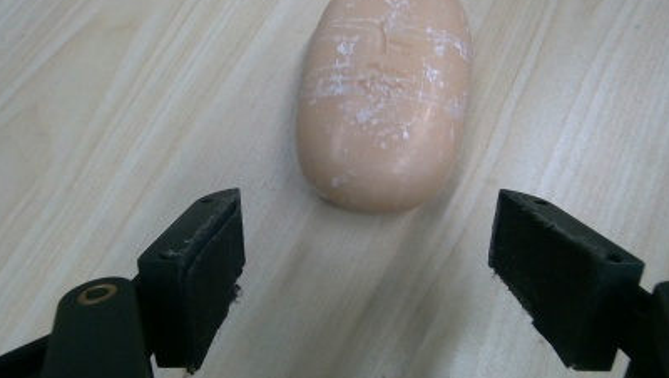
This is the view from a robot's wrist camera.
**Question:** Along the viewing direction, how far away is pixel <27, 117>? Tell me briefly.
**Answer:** It's roughly 0.151m from the lens.

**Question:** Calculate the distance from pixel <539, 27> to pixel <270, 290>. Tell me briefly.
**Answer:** 0.151m

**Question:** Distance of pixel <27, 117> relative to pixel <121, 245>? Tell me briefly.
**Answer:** Roughly 0.071m.

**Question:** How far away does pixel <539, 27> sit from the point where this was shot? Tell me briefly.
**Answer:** It's about 0.149m away.

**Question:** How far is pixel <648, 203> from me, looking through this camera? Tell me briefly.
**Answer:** I'd estimate 0.132m.

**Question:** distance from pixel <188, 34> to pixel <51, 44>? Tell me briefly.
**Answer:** Close to 0.061m.

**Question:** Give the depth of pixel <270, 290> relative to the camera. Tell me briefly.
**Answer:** 0.132m from the camera.

